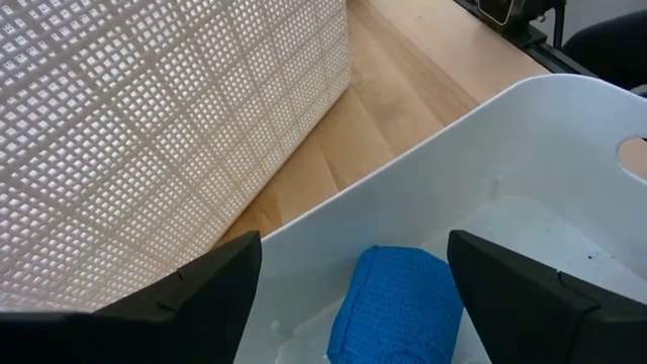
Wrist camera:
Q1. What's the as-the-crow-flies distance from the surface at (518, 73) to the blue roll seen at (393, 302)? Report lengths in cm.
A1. Close to 22.2 cm.

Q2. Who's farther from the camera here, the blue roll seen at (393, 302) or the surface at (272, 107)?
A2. That's the surface at (272, 107).

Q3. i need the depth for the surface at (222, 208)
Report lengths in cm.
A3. Roughly 21.0 cm.

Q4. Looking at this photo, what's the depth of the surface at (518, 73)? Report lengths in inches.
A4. That's 10.1 in.

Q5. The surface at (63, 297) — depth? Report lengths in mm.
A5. About 143 mm.

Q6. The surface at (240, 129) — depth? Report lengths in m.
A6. It's roughly 0.195 m from the lens.

